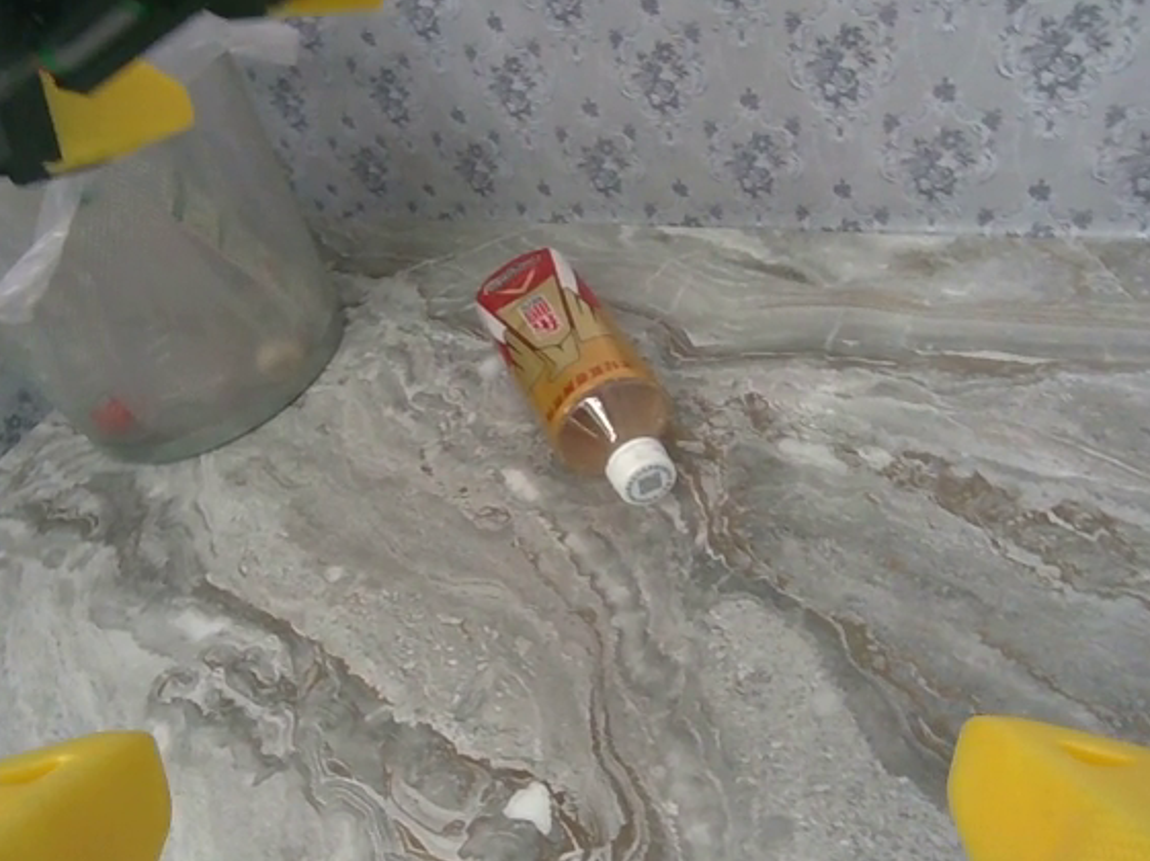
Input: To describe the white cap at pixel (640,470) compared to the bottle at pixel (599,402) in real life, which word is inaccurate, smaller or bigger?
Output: bigger
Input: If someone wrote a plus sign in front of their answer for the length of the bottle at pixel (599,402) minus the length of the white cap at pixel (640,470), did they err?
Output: no
